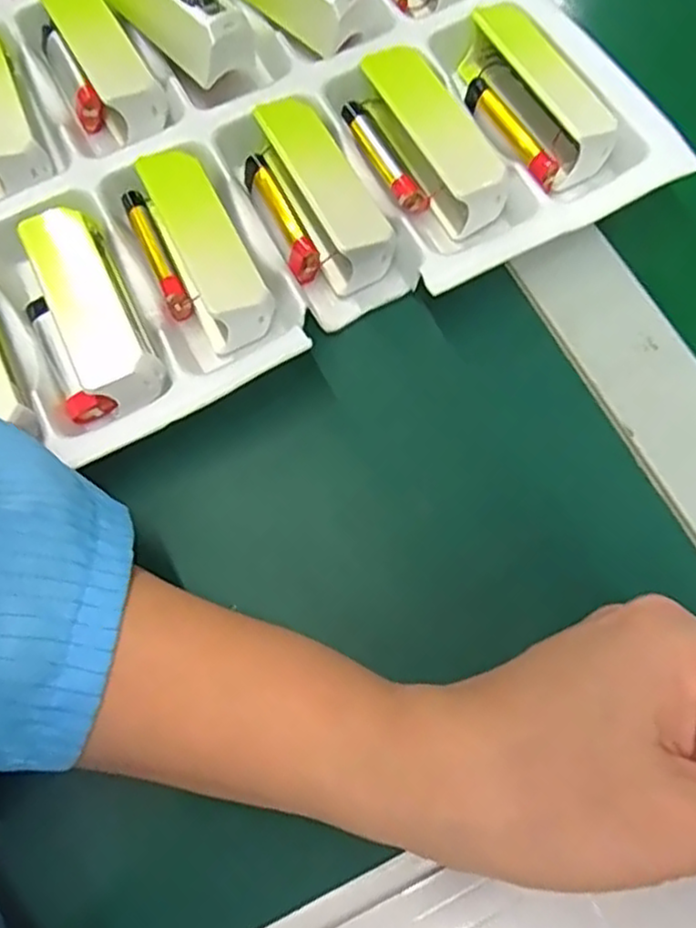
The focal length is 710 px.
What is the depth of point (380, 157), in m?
0.283
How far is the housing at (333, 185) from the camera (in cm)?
27.1
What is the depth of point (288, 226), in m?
0.274
